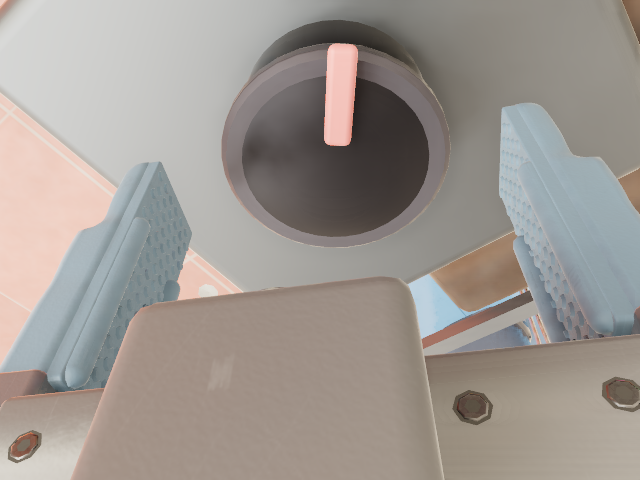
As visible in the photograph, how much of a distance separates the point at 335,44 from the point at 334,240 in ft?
0.239

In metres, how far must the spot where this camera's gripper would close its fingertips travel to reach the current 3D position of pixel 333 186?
0.016

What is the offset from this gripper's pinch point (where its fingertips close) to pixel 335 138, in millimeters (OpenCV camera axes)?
(1, -11, 0)

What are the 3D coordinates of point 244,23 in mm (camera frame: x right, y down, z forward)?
(-26, -73, 182)

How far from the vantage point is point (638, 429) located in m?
0.061

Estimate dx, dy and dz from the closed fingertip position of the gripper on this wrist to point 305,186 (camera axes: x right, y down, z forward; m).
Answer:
(-0.008, 0.002, 0.016)

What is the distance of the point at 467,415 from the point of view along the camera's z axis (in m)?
0.066

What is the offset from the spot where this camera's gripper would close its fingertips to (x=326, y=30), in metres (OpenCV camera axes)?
(-0.002, -0.048, 0.014)

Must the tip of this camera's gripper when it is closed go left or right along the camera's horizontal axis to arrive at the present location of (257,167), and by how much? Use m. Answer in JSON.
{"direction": "left", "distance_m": 0.024}

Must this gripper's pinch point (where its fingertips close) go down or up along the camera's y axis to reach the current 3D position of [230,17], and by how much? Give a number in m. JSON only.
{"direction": "up", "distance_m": 0.056}

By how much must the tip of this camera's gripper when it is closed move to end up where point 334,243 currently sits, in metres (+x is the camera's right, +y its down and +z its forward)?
(0.002, 0.020, 0.037)

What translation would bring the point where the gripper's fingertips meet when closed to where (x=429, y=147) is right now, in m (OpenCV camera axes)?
(0.031, -0.010, 0.011)

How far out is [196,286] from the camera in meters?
1.409

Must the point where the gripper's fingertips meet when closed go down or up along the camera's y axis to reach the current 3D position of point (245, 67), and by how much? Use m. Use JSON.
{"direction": "up", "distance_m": 0.043}

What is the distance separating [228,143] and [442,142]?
0.067 metres

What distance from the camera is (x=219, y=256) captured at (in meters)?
0.250

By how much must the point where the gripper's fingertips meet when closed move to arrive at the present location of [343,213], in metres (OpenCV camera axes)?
(0.004, 0.010, 0.023)

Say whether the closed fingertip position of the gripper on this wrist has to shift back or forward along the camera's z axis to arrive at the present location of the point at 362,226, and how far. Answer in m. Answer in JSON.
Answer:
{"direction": "forward", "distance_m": 0.030}

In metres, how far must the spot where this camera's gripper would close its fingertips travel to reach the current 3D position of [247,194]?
0.037

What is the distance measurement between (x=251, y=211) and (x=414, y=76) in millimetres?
70
